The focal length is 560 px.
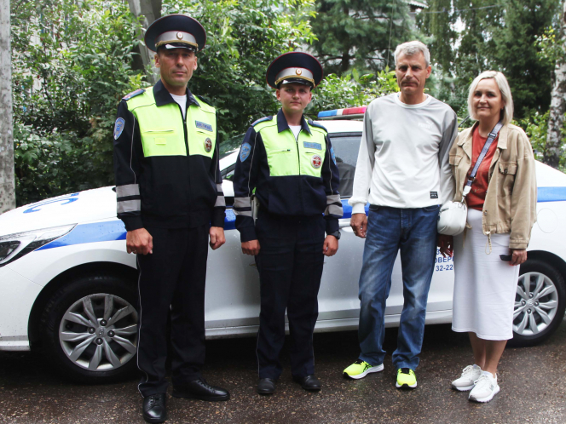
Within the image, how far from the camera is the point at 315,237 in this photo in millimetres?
3281

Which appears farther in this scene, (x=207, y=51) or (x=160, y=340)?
(x=207, y=51)

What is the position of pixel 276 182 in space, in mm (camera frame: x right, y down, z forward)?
(-36, -167, 3179)

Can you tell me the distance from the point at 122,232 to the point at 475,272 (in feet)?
6.84

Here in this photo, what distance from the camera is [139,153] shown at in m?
2.89

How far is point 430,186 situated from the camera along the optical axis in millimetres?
3287

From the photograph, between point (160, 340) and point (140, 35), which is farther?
point (140, 35)

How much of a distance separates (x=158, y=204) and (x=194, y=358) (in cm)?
95

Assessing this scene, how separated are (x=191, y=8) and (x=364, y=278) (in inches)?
159

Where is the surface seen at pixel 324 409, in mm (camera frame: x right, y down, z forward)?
(232, 1109, 3116)

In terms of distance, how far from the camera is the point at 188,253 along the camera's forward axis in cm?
307

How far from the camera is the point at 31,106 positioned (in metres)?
6.79

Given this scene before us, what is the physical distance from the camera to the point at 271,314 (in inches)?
130

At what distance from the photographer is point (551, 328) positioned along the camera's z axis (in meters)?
4.07

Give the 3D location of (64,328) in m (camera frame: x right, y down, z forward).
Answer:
(-1.27, 0.68, 3.29)

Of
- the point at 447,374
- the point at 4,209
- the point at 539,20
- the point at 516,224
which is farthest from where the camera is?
the point at 539,20

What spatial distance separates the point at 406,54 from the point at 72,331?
2530 mm

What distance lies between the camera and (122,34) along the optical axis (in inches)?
243

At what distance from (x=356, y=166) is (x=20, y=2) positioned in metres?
5.66

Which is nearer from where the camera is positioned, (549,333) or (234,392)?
(234,392)

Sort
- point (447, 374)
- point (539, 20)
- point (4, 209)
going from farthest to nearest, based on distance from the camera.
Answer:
point (539, 20)
point (4, 209)
point (447, 374)

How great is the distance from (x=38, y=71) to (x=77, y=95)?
2.28 feet

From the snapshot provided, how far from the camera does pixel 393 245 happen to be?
3366 mm
